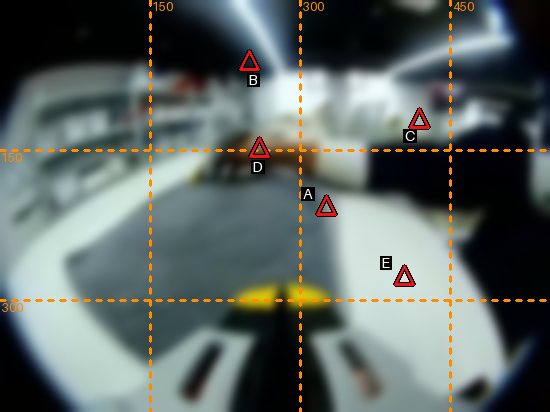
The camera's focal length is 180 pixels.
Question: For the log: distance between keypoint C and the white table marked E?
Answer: ~744.6 cm

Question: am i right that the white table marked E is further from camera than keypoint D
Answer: no

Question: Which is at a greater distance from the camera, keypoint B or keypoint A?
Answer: keypoint B

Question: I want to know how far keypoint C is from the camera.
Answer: ~457.3 cm

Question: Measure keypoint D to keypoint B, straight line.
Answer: ~512.5 cm

